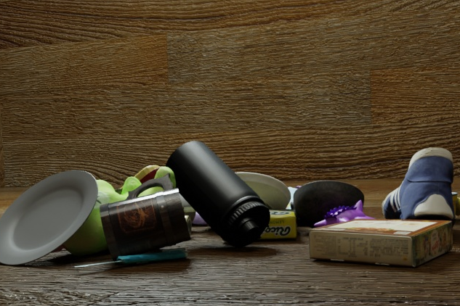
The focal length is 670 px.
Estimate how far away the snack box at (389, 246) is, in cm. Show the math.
Edges: (308, 243), (452, 243)
True span across the line of sight ≈ 18.9 cm
Span in pixels = 452 - 308 = 144 px
Distance = focal length · true span / span in pixels = 670 · 18.9 / 144 = 87.9 cm
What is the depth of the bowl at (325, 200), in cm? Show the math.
Edges: (297, 224), (362, 192)
True span across the line of sight ≈ 12.4 cm
Span in pixels = √((362 - 297)² + (224 - 192)²) = 72 px
Distance = focal length · true span / span in pixels = 670 · 12.4 / 72 = 115.4 cm
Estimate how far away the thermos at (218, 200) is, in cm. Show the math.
Edges: (172, 151), (259, 238)
True span across the line of sight ≈ 18.9 cm
Span in pixels = √((259 - 172)² + (238 - 151)²) = 123 px
Distance = focal length · true span / span in pixels = 670 · 18.9 / 123 = 103.0 cm
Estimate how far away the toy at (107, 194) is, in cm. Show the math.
Edges: (69, 253), (162, 166)
True span across the line of sight ≈ 19.3 cm
Span in pixels = √((162 - 69)² + (253 - 166)²) = 127 px
Distance = focal length · true span / span in pixels = 670 · 19.3 / 127 = 101.8 cm
